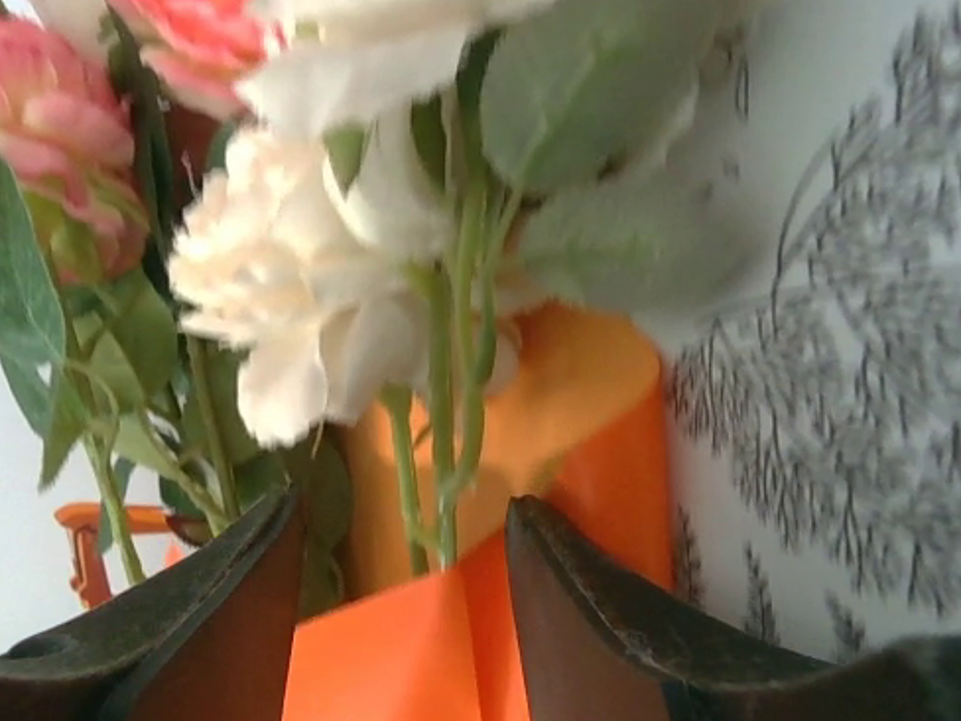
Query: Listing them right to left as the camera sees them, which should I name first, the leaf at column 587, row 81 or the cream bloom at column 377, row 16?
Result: the leaf
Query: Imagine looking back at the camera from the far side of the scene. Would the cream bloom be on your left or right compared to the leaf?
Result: right
